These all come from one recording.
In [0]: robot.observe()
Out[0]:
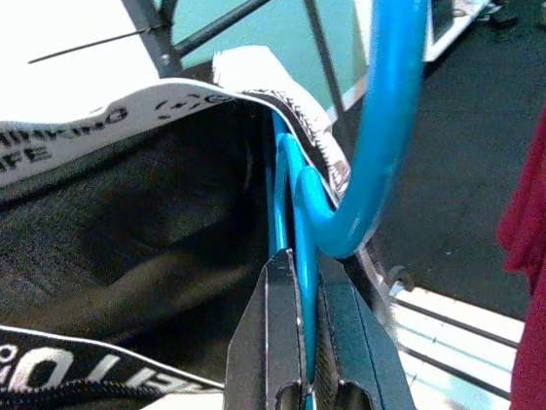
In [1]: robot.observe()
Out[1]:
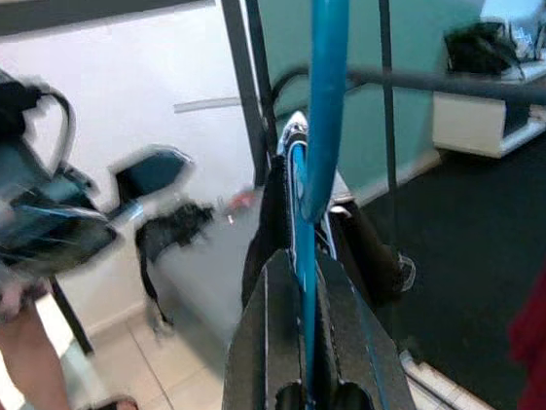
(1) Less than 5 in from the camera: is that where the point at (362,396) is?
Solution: yes
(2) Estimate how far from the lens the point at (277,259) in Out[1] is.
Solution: ~3.5 in
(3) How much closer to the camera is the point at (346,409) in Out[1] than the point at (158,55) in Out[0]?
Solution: 13.8 in
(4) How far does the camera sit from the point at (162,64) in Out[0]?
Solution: ~16.7 in
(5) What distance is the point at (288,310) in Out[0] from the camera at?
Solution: ~3.0 in
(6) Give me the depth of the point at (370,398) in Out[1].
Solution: ~2.5 in
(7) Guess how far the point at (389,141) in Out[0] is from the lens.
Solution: ~2.1 in
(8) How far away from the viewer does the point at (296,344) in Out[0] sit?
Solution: ~2.8 in
